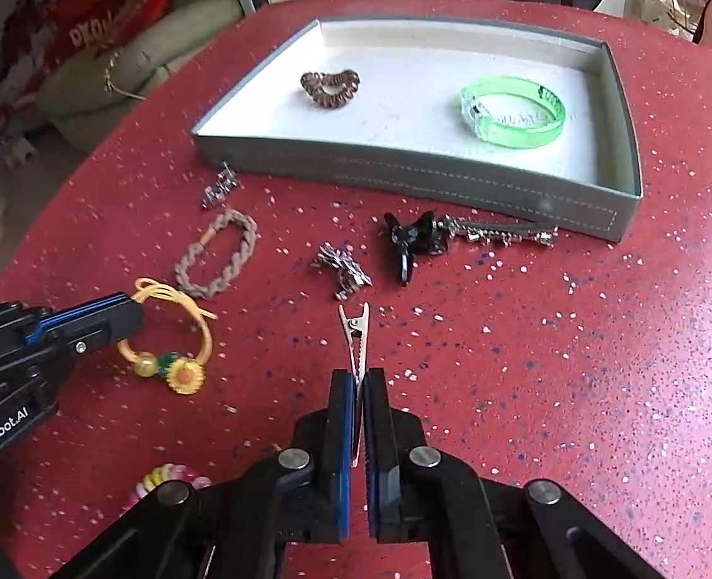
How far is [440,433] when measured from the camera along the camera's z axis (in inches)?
5.99

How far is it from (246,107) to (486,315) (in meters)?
0.252

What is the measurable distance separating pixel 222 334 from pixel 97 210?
0.219 m

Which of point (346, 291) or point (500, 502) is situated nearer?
point (500, 502)

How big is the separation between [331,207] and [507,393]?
0.477 ft

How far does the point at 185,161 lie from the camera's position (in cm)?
29.9

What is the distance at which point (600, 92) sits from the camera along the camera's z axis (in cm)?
24.3

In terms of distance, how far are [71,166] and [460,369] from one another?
2211mm

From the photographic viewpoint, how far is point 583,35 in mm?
311

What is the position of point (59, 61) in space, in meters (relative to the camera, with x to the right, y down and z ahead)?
(-1.501, -1.146, 1.273)

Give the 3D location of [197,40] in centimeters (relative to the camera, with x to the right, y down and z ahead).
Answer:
(-48.1, -75.6, 93.6)

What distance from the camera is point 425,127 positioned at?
0.819ft

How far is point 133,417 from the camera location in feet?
0.597

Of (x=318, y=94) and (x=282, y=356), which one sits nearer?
(x=282, y=356)

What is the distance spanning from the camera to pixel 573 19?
33.7 cm

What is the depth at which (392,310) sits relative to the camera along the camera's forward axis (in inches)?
7.37

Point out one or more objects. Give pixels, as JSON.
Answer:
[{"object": "hair clip", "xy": [355, 343]}, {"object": "beaded bracelet", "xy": [159, 476]}]

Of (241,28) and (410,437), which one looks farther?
(241,28)
